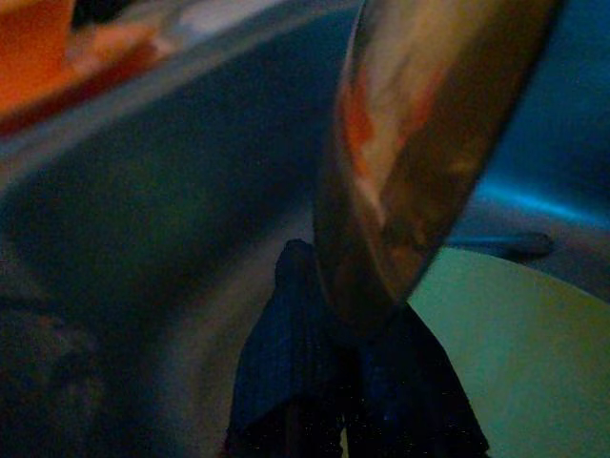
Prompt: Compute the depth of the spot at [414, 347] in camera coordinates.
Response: 6.5 centimeters

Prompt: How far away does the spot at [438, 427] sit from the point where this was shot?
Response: 5.6 centimeters

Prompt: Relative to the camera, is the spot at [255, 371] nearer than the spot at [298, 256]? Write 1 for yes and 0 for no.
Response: 1

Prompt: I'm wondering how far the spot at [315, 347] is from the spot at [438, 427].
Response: 2.2 centimeters

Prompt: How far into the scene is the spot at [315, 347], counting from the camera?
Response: 6.3 centimeters

